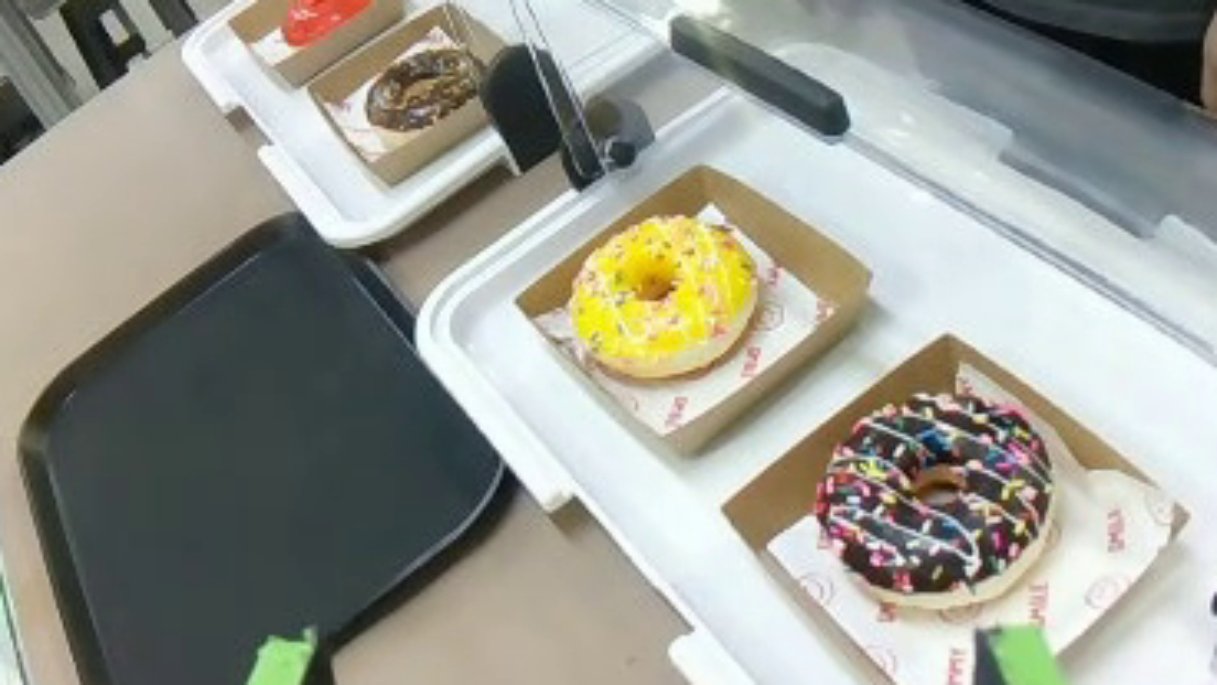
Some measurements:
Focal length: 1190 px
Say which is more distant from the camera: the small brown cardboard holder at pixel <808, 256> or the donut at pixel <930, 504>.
small brown cardboard holder
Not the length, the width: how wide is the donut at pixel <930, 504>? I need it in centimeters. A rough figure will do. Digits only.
9
